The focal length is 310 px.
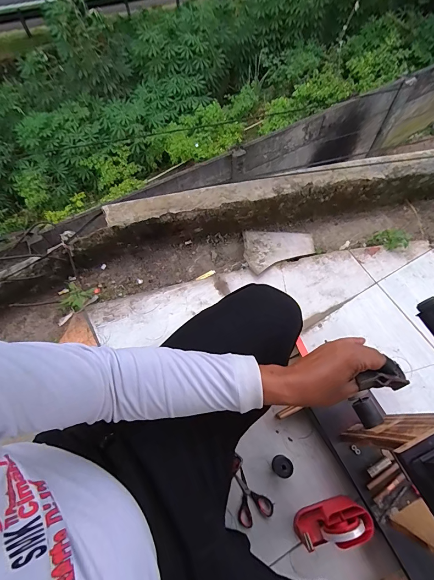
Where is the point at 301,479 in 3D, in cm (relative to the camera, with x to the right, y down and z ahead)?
(20.4, 45.4, 73.6)

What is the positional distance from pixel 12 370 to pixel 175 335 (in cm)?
28.1

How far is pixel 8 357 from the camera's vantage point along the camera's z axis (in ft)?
0.900

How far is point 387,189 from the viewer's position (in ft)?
3.238

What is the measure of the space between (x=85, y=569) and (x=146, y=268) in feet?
2.632

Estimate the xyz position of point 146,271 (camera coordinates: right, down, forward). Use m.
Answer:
(-0.233, -0.063, 1.018)

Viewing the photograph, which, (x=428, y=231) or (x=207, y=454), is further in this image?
(x=428, y=231)

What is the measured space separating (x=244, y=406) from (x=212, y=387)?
0.051 meters

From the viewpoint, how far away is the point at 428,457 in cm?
40.3

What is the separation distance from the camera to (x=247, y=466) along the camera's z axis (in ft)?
2.473

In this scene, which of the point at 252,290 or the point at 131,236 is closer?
the point at 252,290

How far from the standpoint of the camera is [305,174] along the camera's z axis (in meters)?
0.944

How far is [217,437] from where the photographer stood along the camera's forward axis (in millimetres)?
490

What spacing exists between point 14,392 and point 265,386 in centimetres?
28.2

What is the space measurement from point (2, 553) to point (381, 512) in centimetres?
72.6

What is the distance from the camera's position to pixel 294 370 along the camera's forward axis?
16.68 inches

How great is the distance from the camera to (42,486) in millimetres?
298

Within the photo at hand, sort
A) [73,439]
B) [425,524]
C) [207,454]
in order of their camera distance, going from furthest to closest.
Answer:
[425,524] > [207,454] > [73,439]

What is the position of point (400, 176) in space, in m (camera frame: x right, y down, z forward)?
(0.571, -0.352, 0.952)

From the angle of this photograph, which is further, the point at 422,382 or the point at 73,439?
the point at 422,382

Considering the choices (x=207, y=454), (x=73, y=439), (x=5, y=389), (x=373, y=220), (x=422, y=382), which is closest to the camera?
(x=5, y=389)

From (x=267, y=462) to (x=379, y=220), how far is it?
85.2 cm

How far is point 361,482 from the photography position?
678 millimetres
